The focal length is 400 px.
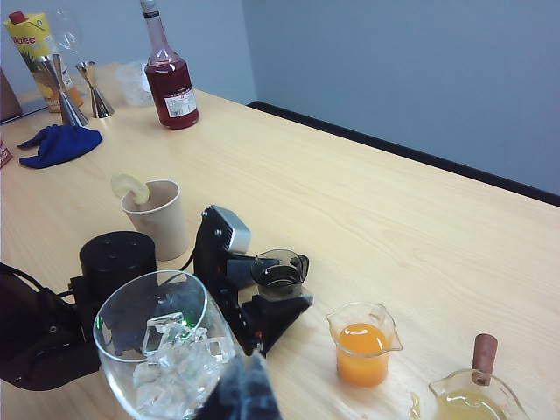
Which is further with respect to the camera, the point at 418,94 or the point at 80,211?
the point at 418,94

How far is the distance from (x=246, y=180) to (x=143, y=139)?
316 mm

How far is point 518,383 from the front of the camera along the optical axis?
0.373m

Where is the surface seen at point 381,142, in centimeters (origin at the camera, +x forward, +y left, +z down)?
(223.2, -54.3, -37.3)

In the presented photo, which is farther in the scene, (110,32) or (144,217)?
(110,32)

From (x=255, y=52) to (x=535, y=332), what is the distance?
8.335ft

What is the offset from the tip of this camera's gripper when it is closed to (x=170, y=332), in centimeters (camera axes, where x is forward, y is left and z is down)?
(16.0, 6.5, 4.2)

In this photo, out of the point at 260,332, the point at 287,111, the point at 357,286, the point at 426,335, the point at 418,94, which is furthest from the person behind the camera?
the point at 287,111

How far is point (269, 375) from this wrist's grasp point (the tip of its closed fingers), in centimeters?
33.5

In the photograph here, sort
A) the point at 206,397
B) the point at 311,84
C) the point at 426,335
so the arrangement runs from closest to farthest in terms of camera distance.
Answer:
the point at 206,397, the point at 426,335, the point at 311,84

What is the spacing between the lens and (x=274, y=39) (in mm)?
2436

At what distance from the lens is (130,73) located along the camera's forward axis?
103.3 cm

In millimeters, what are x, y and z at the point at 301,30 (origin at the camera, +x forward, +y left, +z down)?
(2238, -92, -1000)

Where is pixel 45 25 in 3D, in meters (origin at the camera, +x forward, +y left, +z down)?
(0.921, 0.553, -0.423)

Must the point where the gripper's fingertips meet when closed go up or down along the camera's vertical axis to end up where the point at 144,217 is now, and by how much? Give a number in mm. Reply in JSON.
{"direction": "up", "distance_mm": 26}

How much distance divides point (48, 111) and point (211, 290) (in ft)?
3.030

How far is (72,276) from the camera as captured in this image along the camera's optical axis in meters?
0.548

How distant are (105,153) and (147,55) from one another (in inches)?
62.48

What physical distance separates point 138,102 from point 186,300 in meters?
0.891

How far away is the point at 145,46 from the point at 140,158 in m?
1.646

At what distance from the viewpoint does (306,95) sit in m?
2.483

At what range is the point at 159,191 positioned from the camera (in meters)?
0.539

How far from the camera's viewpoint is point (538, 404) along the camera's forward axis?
13.99 inches

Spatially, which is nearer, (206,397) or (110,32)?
(206,397)

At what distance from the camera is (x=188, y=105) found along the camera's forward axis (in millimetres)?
879

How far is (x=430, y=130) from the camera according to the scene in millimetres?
1970

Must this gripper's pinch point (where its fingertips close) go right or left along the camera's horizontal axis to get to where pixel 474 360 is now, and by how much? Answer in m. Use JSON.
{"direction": "right", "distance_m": 0.177}
